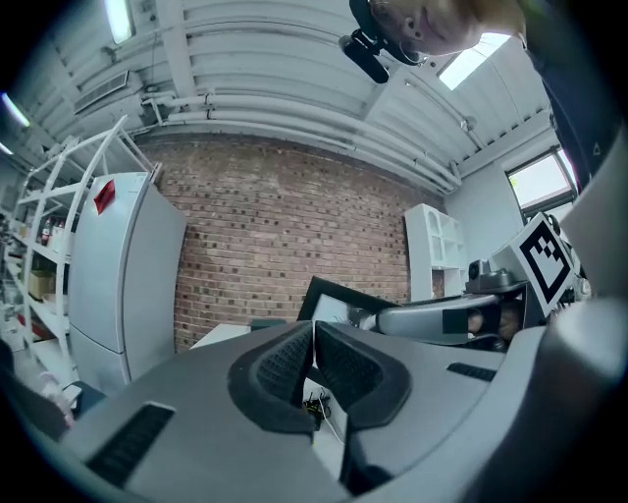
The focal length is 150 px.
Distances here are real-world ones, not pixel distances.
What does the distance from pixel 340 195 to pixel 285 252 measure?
84.8cm

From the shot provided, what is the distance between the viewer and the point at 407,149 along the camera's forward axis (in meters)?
1.441

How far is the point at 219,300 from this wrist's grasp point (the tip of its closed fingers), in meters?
1.197

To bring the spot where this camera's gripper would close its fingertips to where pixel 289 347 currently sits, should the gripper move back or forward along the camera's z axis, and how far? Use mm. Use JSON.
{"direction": "back", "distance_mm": 35}

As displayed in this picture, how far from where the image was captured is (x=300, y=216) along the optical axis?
1.324 meters

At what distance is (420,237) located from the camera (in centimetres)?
145.1

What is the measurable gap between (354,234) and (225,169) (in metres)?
1.423

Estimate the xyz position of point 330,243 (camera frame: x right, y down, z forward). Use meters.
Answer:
(0.139, -0.059, 1.361)

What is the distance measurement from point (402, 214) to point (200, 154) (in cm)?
245.7

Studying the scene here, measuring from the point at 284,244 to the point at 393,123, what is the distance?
6.852 ft

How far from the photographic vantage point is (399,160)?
5.602 ft

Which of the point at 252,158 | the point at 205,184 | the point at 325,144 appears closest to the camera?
the point at 205,184

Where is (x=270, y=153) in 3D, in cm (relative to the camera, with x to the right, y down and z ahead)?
(-46.9, -100.6, 136.6)

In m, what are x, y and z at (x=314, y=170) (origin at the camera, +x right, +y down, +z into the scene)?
(-0.006, -0.847, 1.479)

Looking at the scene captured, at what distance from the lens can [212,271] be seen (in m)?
1.014

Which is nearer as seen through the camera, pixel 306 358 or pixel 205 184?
pixel 306 358

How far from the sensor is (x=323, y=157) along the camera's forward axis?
5.117 feet

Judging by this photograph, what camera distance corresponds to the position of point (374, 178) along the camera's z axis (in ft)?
5.722

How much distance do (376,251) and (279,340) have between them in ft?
5.197

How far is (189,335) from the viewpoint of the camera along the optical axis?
0.855m

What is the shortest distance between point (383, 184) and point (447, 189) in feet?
5.075

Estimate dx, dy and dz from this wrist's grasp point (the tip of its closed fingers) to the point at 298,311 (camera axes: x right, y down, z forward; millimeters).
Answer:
(-141, 458, 1046)

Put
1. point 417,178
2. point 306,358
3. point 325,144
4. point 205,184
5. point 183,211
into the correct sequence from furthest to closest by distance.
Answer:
point 417,178, point 325,144, point 205,184, point 183,211, point 306,358

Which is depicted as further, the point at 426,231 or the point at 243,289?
the point at 426,231

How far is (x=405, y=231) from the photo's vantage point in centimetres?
172.0

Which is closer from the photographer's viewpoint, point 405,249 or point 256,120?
point 256,120

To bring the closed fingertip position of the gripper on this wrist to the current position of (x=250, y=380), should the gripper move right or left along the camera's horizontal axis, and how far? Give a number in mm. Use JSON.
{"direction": "left", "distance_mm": 30}
